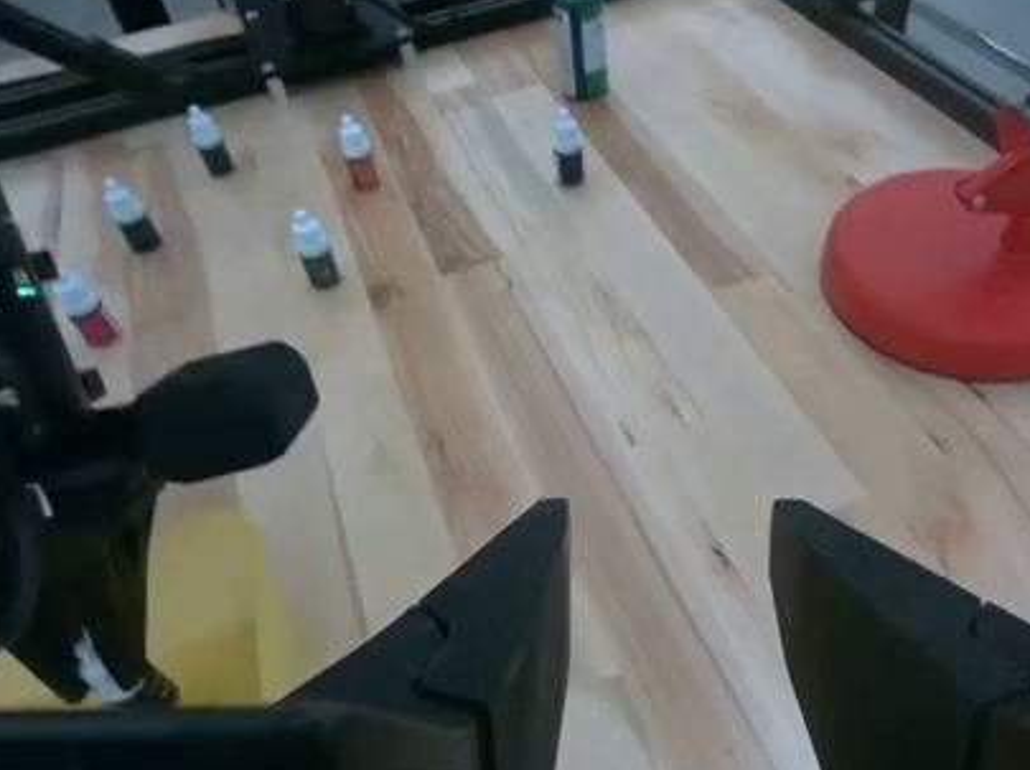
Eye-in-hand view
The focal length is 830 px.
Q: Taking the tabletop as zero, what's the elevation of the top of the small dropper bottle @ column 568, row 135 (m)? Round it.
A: 0.03
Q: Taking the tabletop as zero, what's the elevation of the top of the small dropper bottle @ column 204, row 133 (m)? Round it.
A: 0.03
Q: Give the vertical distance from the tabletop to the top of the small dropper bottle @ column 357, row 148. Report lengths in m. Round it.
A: 0.03
